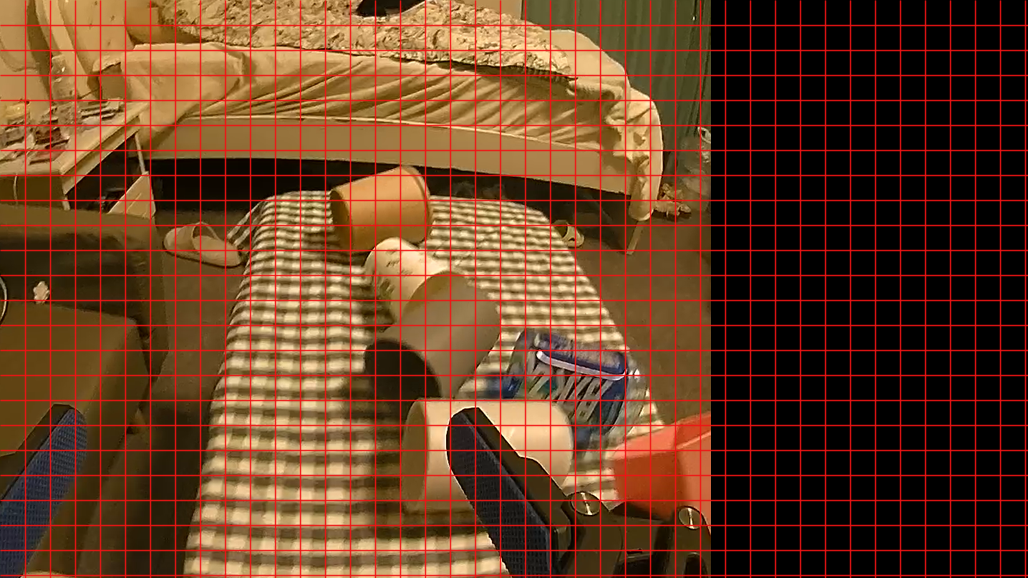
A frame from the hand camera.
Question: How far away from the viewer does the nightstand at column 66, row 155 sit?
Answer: 0.787 m.

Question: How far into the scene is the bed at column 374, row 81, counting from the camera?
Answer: 1.197 m.

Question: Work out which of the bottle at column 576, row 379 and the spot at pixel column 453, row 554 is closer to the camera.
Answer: The spot at pixel column 453, row 554.

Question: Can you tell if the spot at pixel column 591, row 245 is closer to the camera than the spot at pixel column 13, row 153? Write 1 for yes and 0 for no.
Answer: 0

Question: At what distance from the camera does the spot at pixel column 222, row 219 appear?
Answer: 1.448 m.

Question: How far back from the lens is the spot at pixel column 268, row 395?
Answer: 0.327 m.

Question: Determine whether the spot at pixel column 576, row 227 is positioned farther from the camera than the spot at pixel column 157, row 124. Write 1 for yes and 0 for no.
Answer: 1

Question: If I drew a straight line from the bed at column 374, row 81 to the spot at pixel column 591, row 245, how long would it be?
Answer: 1.044 m.

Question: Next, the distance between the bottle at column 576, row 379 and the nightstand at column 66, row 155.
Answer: 1.000 m.

